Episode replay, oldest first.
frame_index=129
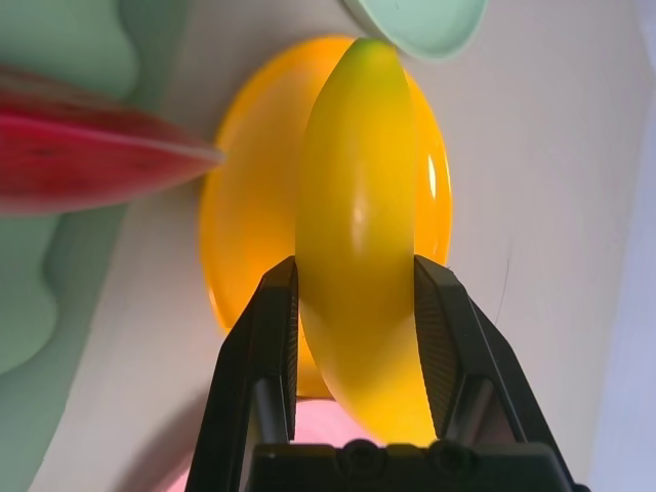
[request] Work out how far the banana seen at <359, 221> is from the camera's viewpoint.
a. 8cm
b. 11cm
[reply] b
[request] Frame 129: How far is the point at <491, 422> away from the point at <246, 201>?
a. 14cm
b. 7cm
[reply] a
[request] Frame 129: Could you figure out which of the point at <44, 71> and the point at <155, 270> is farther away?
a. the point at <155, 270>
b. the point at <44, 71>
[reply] a
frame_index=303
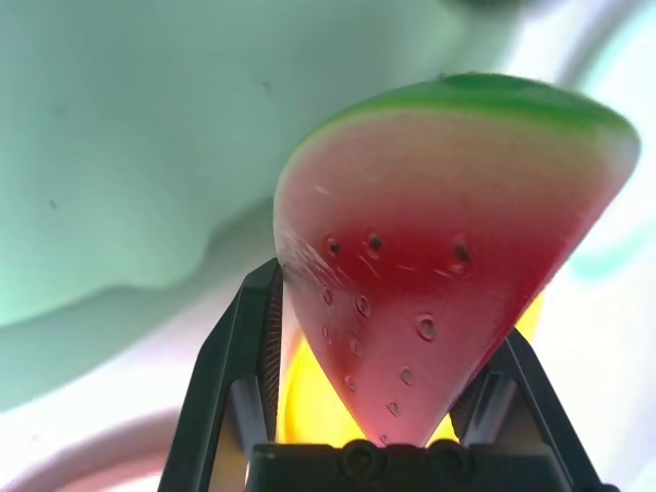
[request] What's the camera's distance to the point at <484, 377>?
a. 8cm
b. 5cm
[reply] a
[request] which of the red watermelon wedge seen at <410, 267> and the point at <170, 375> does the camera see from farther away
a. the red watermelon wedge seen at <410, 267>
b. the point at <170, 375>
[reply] b
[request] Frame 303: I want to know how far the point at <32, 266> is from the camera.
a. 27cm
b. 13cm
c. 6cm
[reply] b
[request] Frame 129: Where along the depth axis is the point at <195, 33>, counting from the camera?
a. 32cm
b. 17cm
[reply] b
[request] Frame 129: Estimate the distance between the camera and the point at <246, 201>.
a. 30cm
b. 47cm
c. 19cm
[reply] c
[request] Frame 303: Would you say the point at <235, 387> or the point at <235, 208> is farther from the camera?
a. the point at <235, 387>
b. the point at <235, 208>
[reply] b
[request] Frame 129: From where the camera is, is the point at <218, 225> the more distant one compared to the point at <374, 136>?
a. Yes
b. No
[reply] a
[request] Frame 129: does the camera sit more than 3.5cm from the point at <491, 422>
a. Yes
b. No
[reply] a
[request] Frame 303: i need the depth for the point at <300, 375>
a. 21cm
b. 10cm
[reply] a
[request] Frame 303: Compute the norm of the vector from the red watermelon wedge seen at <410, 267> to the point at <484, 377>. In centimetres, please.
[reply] 3cm
